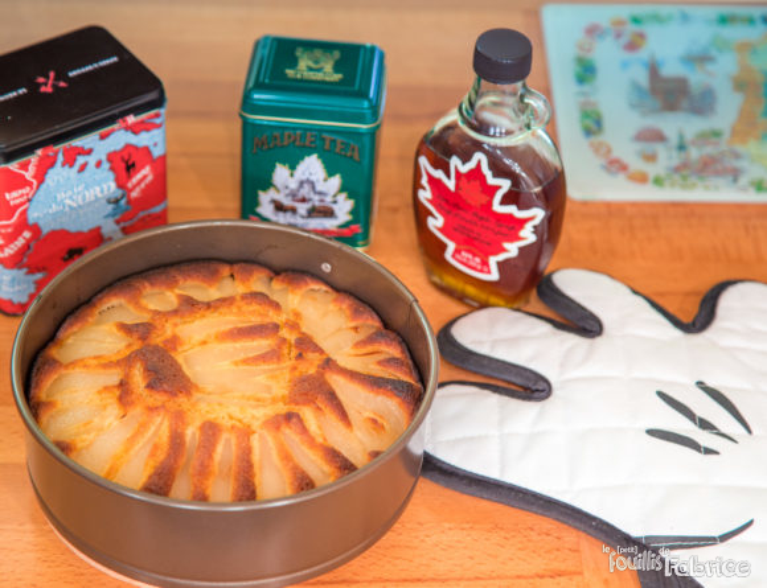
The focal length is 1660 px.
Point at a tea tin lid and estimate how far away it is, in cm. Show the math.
Location: (315, 82)
Edges: (246, 78), (385, 86)
Apparent size = sqrt((385 - 246)**2 + (86 - 78)**2) = 139 px
Physical size ~ 8.1 cm
Distance = focal length * physical size / apparent size = 1660 * 8.1 / 139 = 96.7 cm
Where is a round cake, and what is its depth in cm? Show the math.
Location: (222, 383)
Edges: (32, 383), (421, 386)
Apparent size = sqrt((421 - 32)**2 + (386 - 383)**2) = 389 px
Physical size ~ 20.8 cm
Distance = focal length * physical size / apparent size = 1660 * 20.8 / 389 = 88.8 cm
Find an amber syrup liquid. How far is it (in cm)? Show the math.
Location: (520, 193)
Edges: (489, 139), (501, 305)
Apparent size = sqrt((501 - 489)**2 + (305 - 139)**2) = 166 px
Physical size ~ 9.8 cm
Distance = focal length * physical size / apparent size = 1660 * 9.8 / 166 = 98.0 cm
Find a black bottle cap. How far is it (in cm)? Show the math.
Location: (503, 56)
Edges: (474, 54), (532, 57)
Apparent size = sqrt((532 - 474)**2 + (57 - 54)**2) = 58 px
Physical size ~ 3.2 cm
Distance = focal length * physical size / apparent size = 1660 * 3.2 / 58 = 91.6 cm
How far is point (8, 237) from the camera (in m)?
0.93
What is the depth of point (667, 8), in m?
1.27
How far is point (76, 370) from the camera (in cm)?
89.1
